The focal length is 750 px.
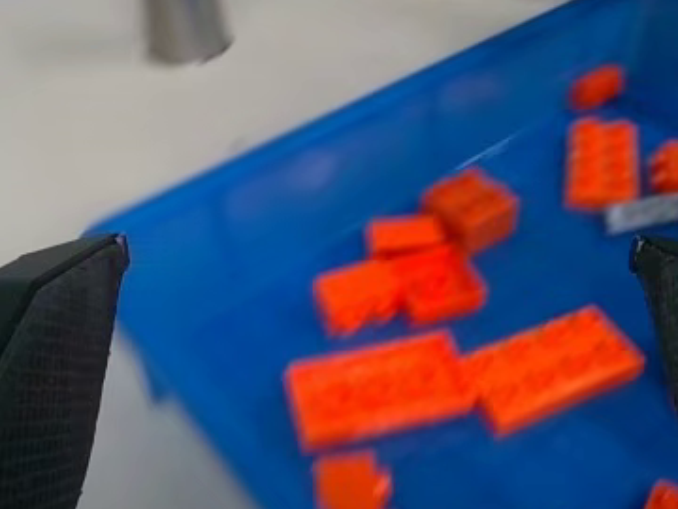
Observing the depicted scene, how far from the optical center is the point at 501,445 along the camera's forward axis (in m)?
0.253

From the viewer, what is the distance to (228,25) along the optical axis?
518mm

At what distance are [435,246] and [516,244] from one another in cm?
4.1

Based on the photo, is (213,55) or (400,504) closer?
(400,504)

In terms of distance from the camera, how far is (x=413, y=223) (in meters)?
0.316

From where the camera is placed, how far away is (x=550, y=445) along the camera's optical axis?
0.827 feet

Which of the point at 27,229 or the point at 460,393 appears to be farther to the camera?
the point at 27,229

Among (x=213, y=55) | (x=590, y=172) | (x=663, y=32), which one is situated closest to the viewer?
(x=590, y=172)

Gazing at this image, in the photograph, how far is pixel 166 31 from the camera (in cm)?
46.7

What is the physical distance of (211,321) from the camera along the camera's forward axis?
298 mm

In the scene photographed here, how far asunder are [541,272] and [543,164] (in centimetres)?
7.5

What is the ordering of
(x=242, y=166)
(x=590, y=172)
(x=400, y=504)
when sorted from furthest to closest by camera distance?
(x=590, y=172), (x=242, y=166), (x=400, y=504)

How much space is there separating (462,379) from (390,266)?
0.060 m

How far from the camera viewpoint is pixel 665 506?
0.223 meters

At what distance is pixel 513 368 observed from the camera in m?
0.265

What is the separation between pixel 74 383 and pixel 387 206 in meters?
0.268

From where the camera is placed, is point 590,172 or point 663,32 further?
point 663,32

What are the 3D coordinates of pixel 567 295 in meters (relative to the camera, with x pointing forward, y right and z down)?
(0.302, 0.092, 0.016)

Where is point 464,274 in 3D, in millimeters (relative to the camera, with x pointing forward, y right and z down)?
(296, 49, 8)

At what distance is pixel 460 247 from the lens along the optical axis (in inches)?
12.41

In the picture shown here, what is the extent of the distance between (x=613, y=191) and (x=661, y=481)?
144 millimetres

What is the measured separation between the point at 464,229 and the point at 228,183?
0.329 feet

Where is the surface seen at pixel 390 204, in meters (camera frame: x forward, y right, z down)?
(0.342, 0.024, -0.023)
